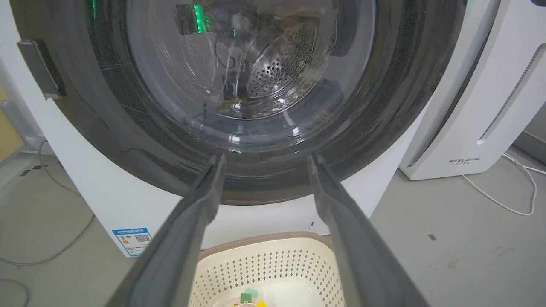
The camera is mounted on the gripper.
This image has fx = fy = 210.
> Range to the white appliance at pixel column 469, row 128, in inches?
24.2 inches from the camera.
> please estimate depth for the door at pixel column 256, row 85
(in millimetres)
332 millimetres or so.
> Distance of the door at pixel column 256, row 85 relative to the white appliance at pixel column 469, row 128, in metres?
They're about 0.701 metres apart.
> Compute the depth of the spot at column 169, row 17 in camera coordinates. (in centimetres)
The spot at column 169, row 17 sits about 25.0 centimetres away.
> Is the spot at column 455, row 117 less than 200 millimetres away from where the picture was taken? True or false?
false
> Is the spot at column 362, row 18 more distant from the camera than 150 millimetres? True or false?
true
